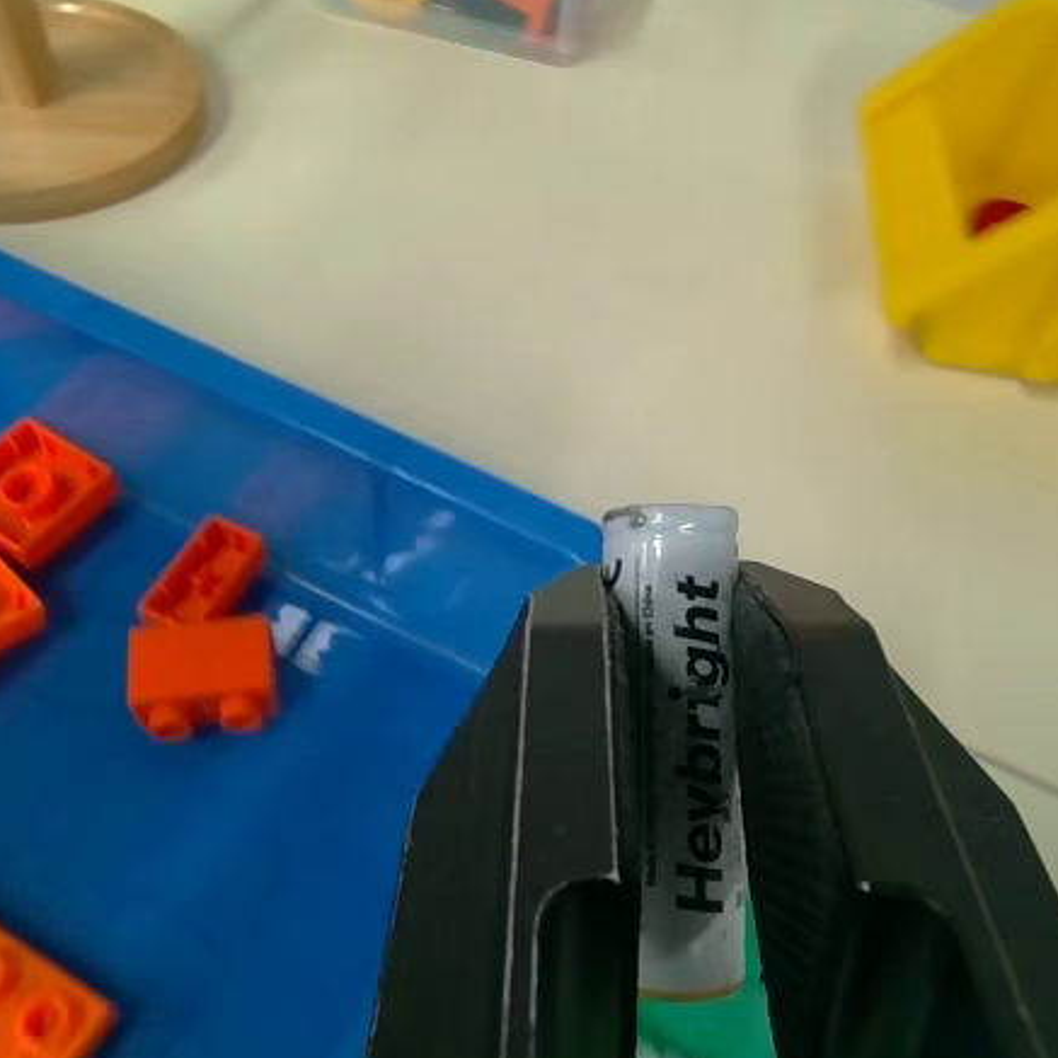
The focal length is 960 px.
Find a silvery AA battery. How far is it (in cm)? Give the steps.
Location: (669, 555)
Edges: (669, 506), (680, 997)
Apparent size = sqrt((680 - 669)**2 + (997 - 506)**2) = 491 px
Physical size ~ 4.6 cm
Depth = focal length * physical size / apparent size = 960 * 4.6 / 491 = 9.0 cm
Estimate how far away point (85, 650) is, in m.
0.218
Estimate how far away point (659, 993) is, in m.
0.088
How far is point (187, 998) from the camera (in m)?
0.180
